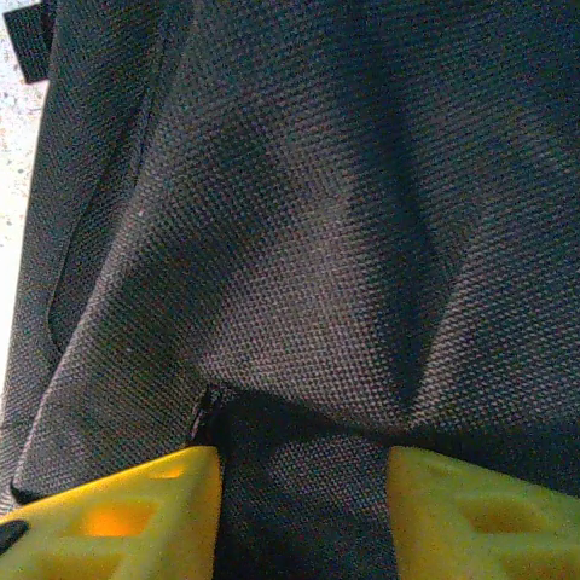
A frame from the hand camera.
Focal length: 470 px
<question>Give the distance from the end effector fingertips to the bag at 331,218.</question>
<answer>50 mm</answer>
